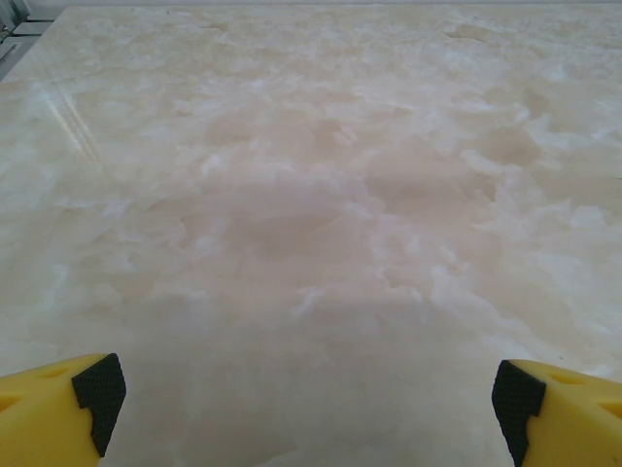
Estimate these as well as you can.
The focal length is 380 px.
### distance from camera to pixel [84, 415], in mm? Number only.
80

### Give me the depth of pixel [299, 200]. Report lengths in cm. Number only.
20.7

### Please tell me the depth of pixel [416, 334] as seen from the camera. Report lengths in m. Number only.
0.160

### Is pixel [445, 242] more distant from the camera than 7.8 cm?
yes

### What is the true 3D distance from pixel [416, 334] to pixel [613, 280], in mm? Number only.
99

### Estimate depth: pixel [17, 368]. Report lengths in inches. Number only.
6.1

